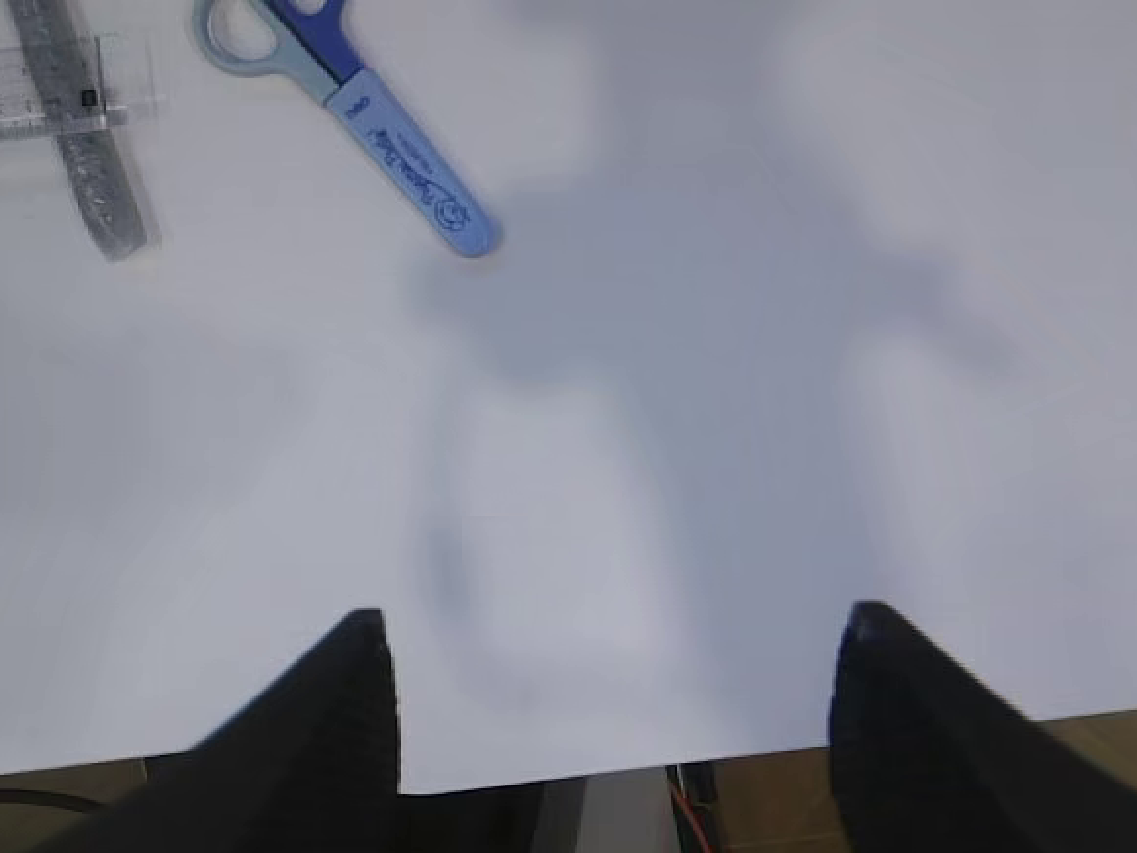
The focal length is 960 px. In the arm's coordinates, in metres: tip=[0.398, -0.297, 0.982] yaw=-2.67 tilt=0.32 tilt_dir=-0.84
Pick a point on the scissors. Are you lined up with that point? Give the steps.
Scissors: at (316, 57)
Where the gripper would land: (649, 437)
Error right in the image ~ -0.107 m
Error up in the image ~ 0.122 m
Image right, in the arm's axes = (cos(yaw), sin(yaw)) = (cos(-2.67), sin(-2.67)) = (-0.891, -0.454)
Image up, in the arm's axes = (-sin(yaw), cos(yaw)) = (0.454, -0.891)
Move = error right * image right + error up * image up = -0.107 * (-0.891, -0.454) + 0.122 * (0.454, -0.891) = (0.151, -0.060) m
Goal = tip + move = (0.398, -0.297) + (0.151, -0.060) = (0.549, -0.357) m
Distance to move = sqrt(0.151**2 + (-0.060)**2) = 0.162 m
Lined up (within 0.02 m)? 0.162 >= 0.02, so no
